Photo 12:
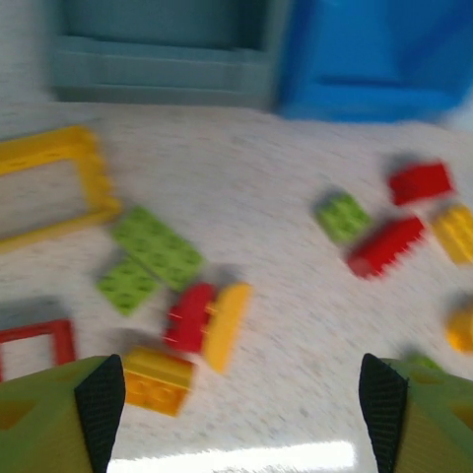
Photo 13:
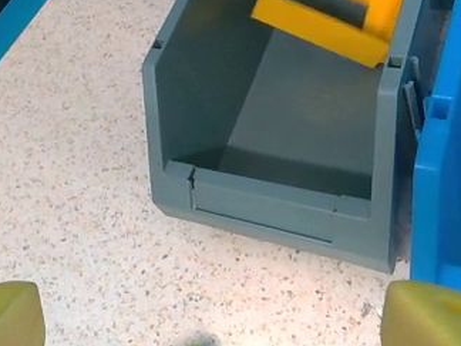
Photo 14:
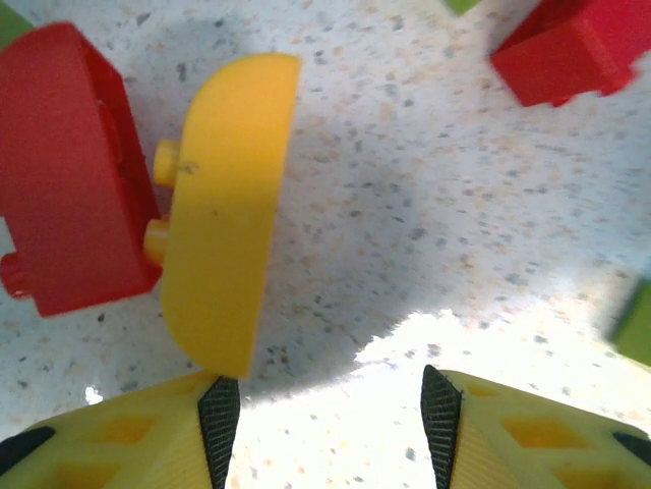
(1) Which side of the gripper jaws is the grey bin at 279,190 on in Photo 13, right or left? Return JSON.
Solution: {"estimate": "right"}
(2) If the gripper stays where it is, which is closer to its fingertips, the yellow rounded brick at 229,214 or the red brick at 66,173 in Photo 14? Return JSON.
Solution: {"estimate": "yellow rounded brick"}
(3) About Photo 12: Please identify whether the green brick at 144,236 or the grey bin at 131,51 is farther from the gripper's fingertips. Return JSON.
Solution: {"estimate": "grey bin"}
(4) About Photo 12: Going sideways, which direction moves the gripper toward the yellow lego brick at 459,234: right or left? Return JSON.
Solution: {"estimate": "right"}
